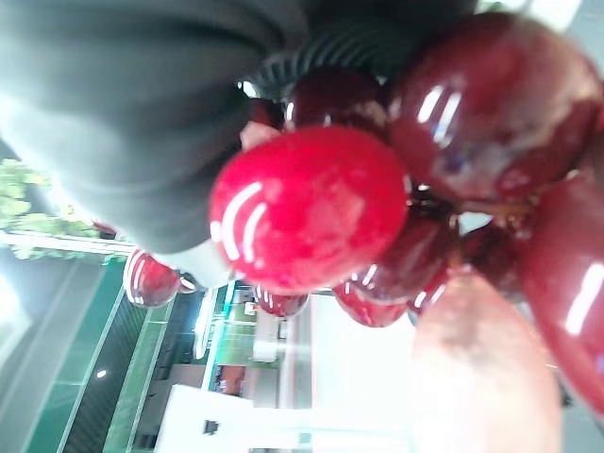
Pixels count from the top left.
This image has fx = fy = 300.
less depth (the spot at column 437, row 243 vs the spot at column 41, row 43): spot at column 41, row 43
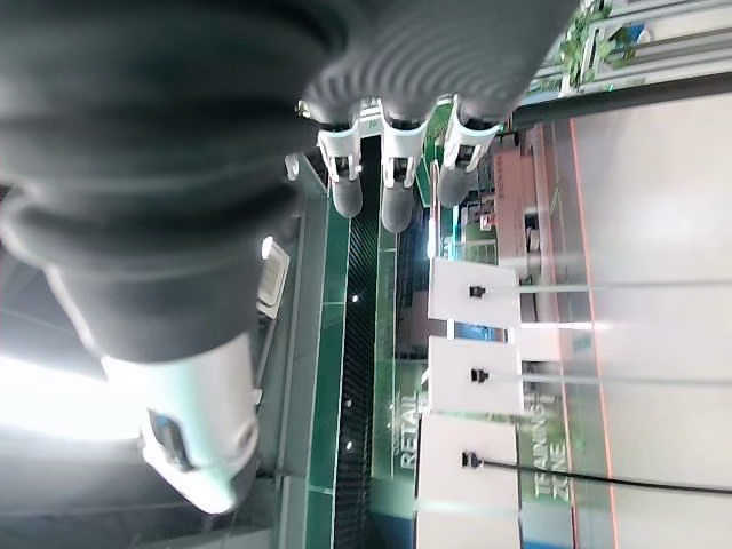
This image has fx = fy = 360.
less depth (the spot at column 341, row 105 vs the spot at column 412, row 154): spot at column 341, row 105
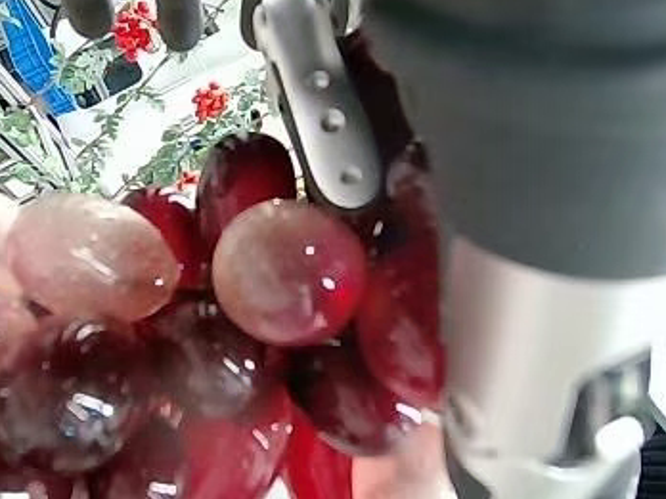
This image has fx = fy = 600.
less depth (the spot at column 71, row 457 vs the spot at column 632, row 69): spot at column 632, row 69
